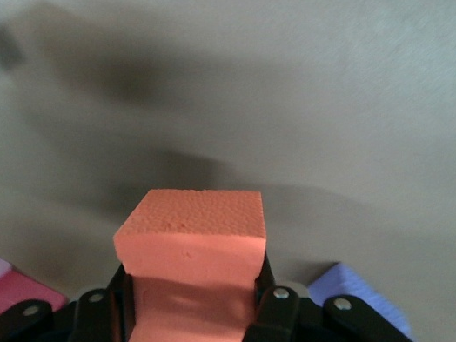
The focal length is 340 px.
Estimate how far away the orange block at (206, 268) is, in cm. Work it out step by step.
Physical size ≈ 5.2 cm
Edge pixels: (125, 268), (260, 268)
Apparent size = 260 - 125 = 135 px
Depth = focal length * physical size / apparent size = 340 * 5.2 / 135 = 13.1 cm
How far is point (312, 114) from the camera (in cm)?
22.2
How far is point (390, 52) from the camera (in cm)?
20.5
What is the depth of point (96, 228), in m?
0.278
